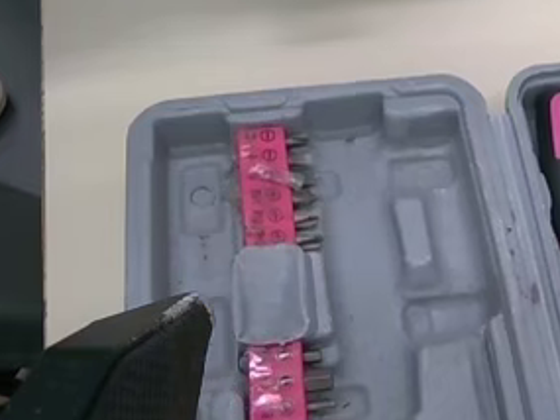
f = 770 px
Between point 352,393 and point 370,40, what's closest to the camera?
A) point 370,40 B) point 352,393
Answer: B
Give the depth of point 537,177 relative to the camera.
A) 0.704 m B) 0.416 m C) 0.246 m D) 0.145 m
Answer: C
I'd like the distance from the camera to point 207,120.
A) 0.277 m B) 0.136 m C) 0.067 m
Answer: A
camera to point 148,105 distance pls
A) 0.301 m B) 0.168 m
Answer: A
Q: distance between point 207,120 and point 370,40?
A) 0.128 m B) 0.072 m
Answer: B
